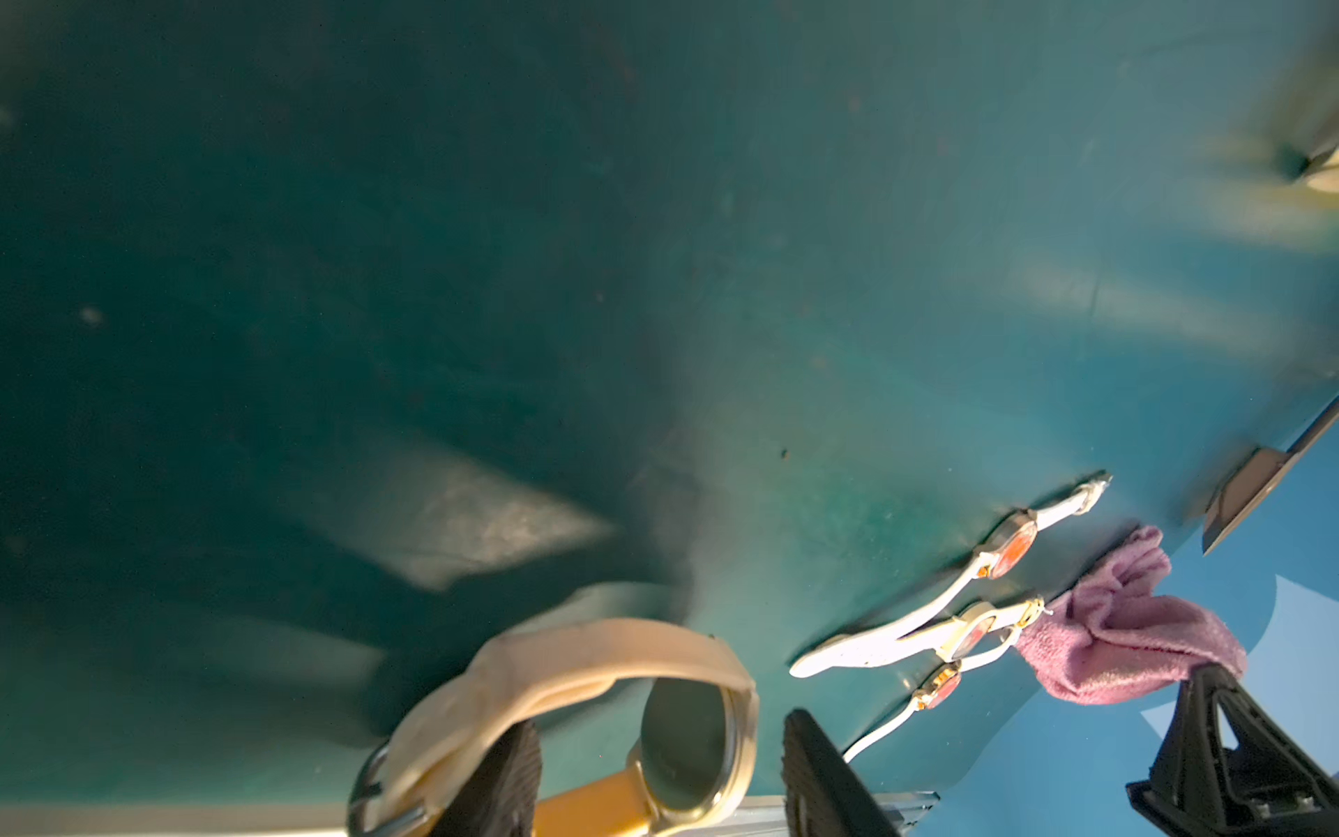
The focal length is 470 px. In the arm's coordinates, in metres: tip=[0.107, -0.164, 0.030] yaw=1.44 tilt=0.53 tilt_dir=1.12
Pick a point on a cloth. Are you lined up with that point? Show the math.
Cloth: at (1118, 640)
Spot straight below the gripper: (616, 632)
Error right in the image ~ 0.318 m
Error up in the image ~ -0.170 m
Image right, in the arm's axes = (cos(yaw), sin(yaw)) = (cos(1.44), sin(1.44)) = (0.130, 0.991)
Image up, in the arm's axes = (-sin(yaw), cos(yaw)) = (-0.991, 0.130)
Move = error right * image right + error up * image up = 0.318 * (0.130, 0.991) + (-0.170) * (-0.991, 0.130) = (0.210, 0.293) m
Goal = tip + move = (0.107, -0.164) + (0.210, 0.293) = (0.317, 0.129) m
Distance to move = sqrt(0.210**2 + 0.293**2) = 0.360 m
Lined up (within 0.02 m)? 0.360 >= 0.02, so no
